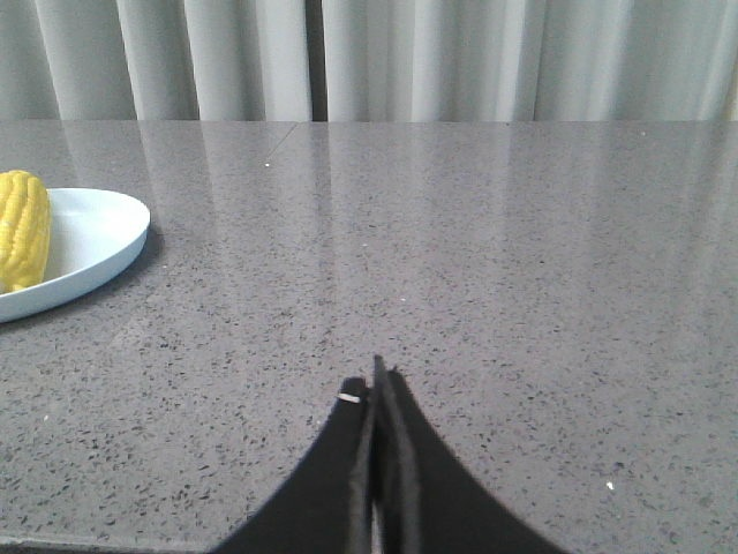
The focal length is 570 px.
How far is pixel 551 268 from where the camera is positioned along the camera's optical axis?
357 millimetres

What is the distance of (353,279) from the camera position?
1.141ft

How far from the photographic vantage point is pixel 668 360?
27.0cm

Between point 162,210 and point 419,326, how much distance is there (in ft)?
0.853

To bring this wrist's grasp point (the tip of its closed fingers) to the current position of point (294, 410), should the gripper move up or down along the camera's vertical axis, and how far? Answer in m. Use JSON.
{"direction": "down", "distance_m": 0.030}

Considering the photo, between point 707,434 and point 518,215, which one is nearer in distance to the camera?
point 707,434

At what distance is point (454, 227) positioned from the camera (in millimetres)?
419

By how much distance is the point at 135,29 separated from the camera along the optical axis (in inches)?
28.35

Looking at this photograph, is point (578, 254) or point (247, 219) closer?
point (578, 254)

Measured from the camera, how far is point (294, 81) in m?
0.736

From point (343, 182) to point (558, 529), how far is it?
14.83 inches

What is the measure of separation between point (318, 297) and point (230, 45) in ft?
1.740

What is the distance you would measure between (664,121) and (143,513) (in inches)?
28.84

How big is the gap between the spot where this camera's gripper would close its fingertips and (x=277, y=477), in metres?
0.110

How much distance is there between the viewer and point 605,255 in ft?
1.219

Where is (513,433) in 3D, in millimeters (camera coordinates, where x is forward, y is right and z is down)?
(228, 59, 68)

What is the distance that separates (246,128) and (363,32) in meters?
0.189

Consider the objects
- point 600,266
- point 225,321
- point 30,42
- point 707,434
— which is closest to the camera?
point 707,434

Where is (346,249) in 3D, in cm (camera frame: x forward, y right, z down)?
(38.8, -1.3, -0.9)

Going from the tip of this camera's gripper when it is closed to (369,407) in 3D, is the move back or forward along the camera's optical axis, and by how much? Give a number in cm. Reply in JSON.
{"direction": "back", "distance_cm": 1.9}

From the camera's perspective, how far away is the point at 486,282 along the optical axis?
1.121 ft

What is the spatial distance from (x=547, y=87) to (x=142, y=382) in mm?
631

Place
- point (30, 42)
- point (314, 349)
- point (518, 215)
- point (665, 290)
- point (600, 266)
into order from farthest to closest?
point (30, 42) > point (518, 215) > point (600, 266) > point (665, 290) > point (314, 349)

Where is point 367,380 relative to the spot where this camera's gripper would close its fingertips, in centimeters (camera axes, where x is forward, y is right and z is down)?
(14.4, -0.2, 2.1)

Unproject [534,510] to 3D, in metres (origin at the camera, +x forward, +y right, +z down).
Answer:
(0.195, 0.058, 0.084)

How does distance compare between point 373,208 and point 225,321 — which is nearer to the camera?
point 225,321

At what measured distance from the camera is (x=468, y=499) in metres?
0.071
